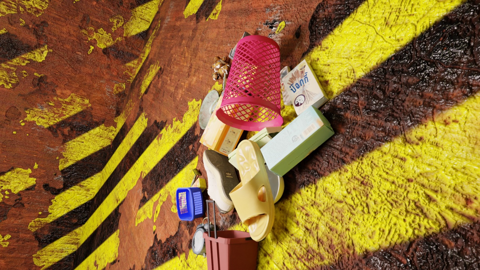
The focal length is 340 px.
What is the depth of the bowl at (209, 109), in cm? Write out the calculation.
Opposite edges: (216, 90), (199, 126)
True size across the line of sight ≈ 15.2 cm
Apparent size = √((216 − 199)² + (126 − 90)²) = 40 px
Distance from the camera = focal length × true size ÷ apparent size = 340 × 15.2 ÷ 40 = 129.2 cm
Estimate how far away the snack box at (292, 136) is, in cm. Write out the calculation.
Opposite edges: (267, 165), (325, 117)
True size across the line of sight ≈ 18.0 cm
Apparent size = √((325 − 267)² + (165 − 117)²) = 75 px
Distance from the camera = focal length × true size ÷ apparent size = 340 × 18.0 ÷ 75 = 81.6 cm
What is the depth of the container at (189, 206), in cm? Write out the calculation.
Opposite edges: (189, 187), (189, 221)
True size across the line of sight ≈ 11.9 cm
Apparent size = 221 − 187 = 34 px
Distance from the camera = focal length × true size ÷ apparent size = 340 × 11.9 ÷ 34 = 119.0 cm
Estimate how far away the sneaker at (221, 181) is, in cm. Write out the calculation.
Opposite edges: (214, 150), (223, 213)
True size across the line of sight ≈ 20.3 cm
Apparent size = √((223 − 214)² + (213 − 150)²) = 64 px
Distance from the camera = focal length × true size ÷ apparent size = 340 × 20.3 ÷ 64 = 107.8 cm
